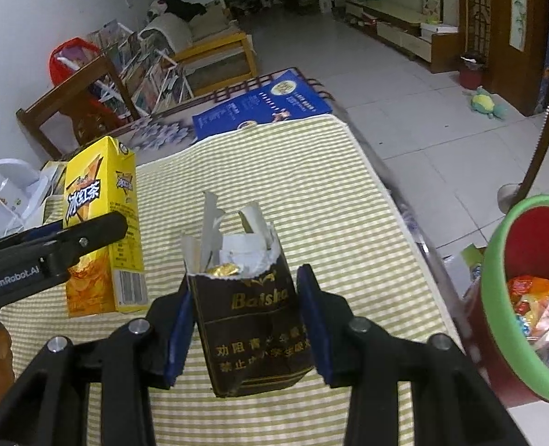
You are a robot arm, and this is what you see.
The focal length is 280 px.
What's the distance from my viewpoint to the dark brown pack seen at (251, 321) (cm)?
approximately 10.4 centimeters

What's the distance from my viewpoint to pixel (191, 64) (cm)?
approximately 177.8 centimeters

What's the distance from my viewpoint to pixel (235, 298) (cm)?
approximately 10.4 centimeters

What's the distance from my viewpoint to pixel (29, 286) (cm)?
approximately 8.6 centimeters

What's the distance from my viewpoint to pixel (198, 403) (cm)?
approximately 23.7 centimeters

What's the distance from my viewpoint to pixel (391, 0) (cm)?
approximately 230.0 centimeters

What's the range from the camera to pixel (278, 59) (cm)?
approximately 256.6 centimeters

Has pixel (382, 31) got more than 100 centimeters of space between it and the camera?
yep

